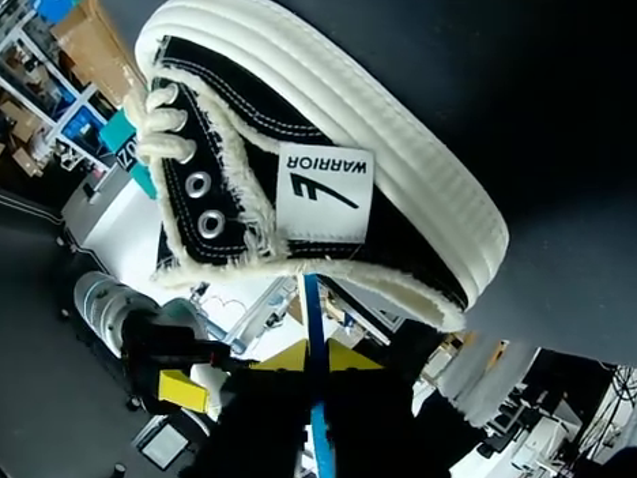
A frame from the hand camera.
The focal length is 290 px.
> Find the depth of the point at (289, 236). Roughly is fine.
106 mm.
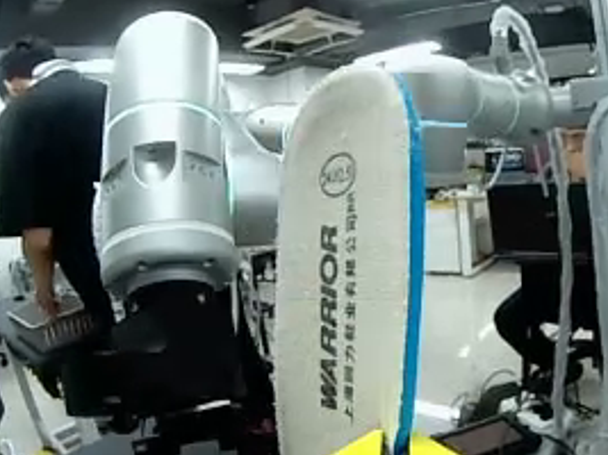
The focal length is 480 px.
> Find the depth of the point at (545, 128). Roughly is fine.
855 mm.
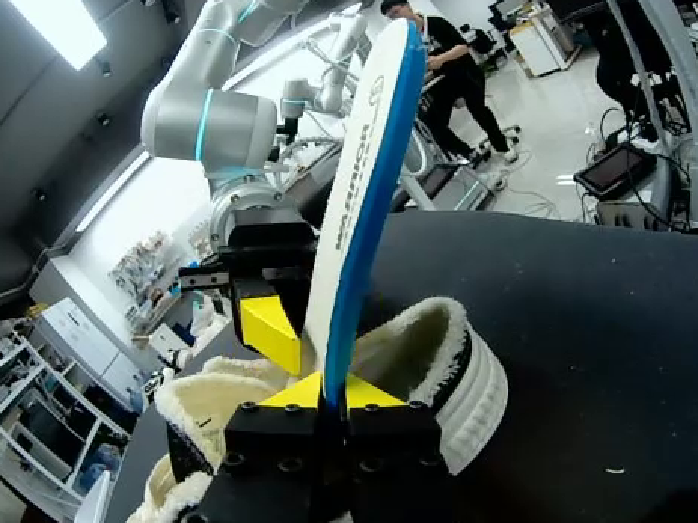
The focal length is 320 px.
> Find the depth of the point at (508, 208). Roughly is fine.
1631 mm.
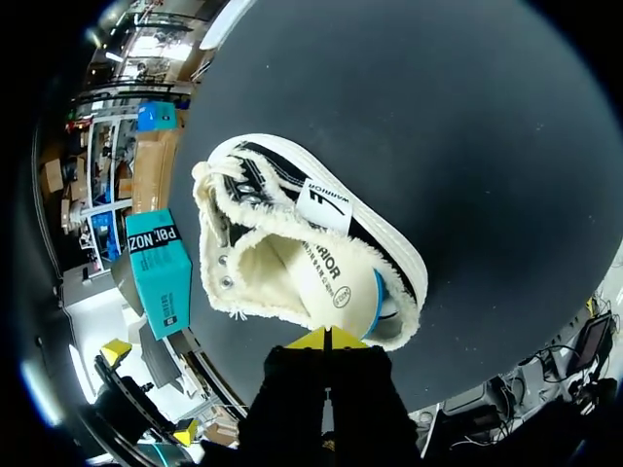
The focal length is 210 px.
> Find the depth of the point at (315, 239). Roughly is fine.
112 mm.
